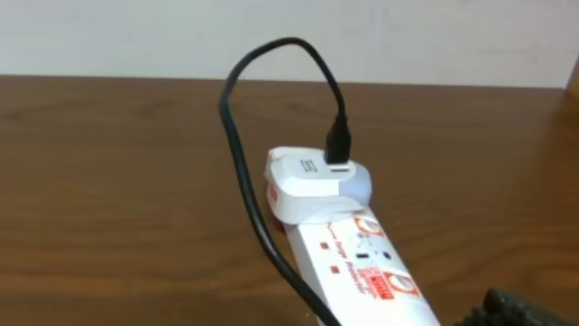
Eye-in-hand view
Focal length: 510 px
Which is nearer to the camera, would you say: the spot at column 489, row 322 or the spot at column 237, row 311?
Answer: spot at column 489, row 322
The spot at column 116, row 52 closer than 330mm to the lens? (Y/N)
Answer: N
Please estimate how far the spot at column 116, row 52 lies from the spot at column 237, row 311. Answer in millimeters. Number only.
Answer: 382
Checking: how far is the spot at column 50, row 205 from the spot at column 189, row 275, in millimeters? Number only.
Answer: 131
What's the distance to the spot at column 189, row 275 from the camera position, in millimeters? Number only.
Answer: 329
